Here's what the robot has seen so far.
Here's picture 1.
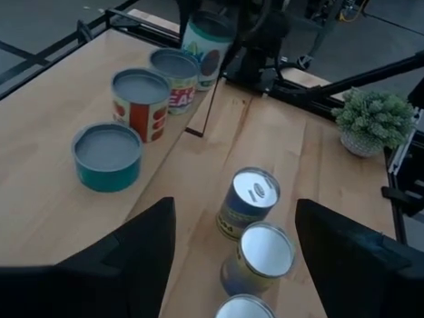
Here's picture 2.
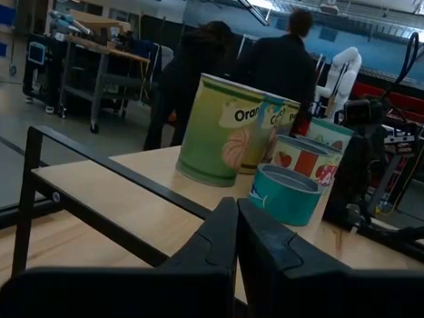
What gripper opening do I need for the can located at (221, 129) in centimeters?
6.4 cm

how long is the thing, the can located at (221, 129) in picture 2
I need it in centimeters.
9.8 cm

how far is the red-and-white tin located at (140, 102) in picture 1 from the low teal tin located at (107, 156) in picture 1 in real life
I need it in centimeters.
6.5 cm

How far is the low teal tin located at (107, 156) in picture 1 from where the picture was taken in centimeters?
28.0 cm

